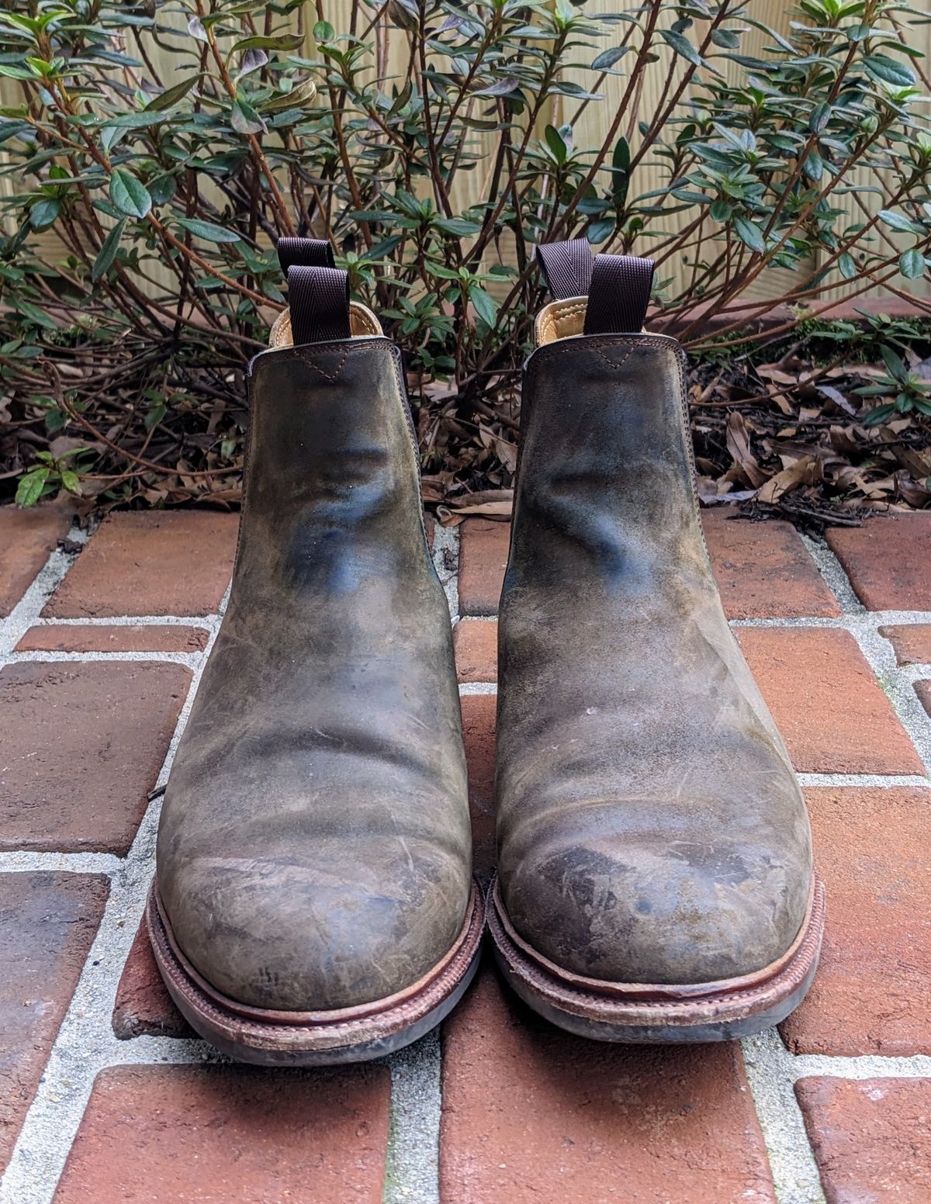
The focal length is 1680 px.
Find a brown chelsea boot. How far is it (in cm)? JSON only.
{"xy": [322, 728], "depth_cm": 62.2}
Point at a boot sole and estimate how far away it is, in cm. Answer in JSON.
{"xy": [659, 999], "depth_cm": 53.2}
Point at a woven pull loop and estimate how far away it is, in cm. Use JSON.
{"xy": [318, 303], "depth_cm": 63.7}
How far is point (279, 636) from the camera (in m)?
0.656
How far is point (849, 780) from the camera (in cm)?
71.2
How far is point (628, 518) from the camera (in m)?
0.657
